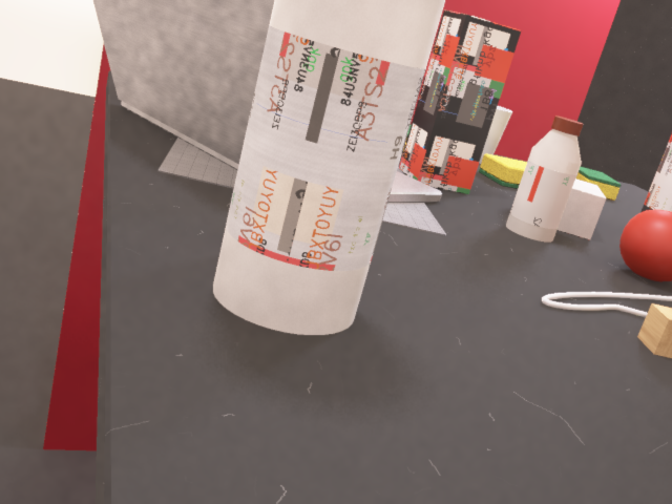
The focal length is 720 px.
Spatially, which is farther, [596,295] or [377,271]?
[596,295]

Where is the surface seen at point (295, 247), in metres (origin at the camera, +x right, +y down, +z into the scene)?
(-0.022, -0.003, 0.387)

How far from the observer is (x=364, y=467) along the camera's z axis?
0.302 metres

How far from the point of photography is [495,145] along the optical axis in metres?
1.145

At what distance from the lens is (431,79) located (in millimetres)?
871

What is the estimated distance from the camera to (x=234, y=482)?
10.77 inches

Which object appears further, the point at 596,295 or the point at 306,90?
the point at 596,295

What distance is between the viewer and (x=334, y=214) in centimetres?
38.3

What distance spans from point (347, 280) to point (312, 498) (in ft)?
0.501

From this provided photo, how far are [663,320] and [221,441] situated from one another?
1.190 feet

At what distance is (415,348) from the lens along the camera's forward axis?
42.6 centimetres

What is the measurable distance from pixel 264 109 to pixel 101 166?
1.073 meters

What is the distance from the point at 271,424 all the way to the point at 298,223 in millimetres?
113

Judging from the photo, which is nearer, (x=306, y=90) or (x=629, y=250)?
(x=306, y=90)

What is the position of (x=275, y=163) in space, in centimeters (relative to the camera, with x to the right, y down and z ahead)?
(-3.1, -4.6, 37.9)

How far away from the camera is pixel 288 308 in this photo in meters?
0.399

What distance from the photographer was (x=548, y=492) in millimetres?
317
